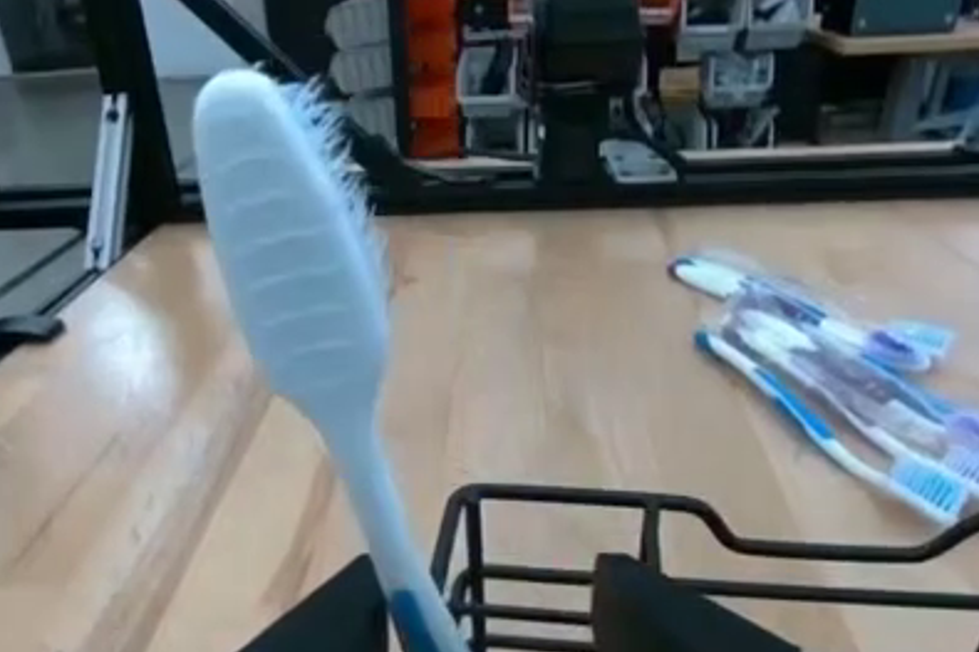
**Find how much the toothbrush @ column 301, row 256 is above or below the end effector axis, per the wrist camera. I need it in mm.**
45 millimeters up

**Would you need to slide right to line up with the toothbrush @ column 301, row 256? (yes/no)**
no

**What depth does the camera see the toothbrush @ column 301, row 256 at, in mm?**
83 millimeters

